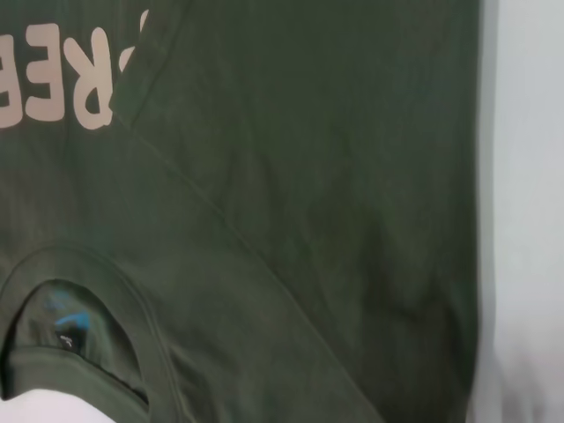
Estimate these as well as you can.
Q1. How much farther from the viewer is the spot at pixel (114,140) than the spot at pixel (441,93), in millimeters? Format: JSON
A1. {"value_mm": 94}

Q2. Pick the nearer of the spot at pixel (115,106) and the spot at pixel (295,218). Format: JSON
A2. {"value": "spot at pixel (295,218)"}

Q3. Give an estimate of the distance between the spot at pixel (114,140) and the spot at pixel (545,103). Use millimeters. Format: JSON
A3. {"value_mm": 208}

Q4. What's the as-the-crow-flies distance from the spot at pixel (115,106) to the spot at pixel (170,53), in millimeters? Format: JSON
A4. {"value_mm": 46}

Q5. what's the real distance the spot at pixel (295,218) to the spot at pixel (420,336)
Use millimeters. Format: JSON
A5. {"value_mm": 70}

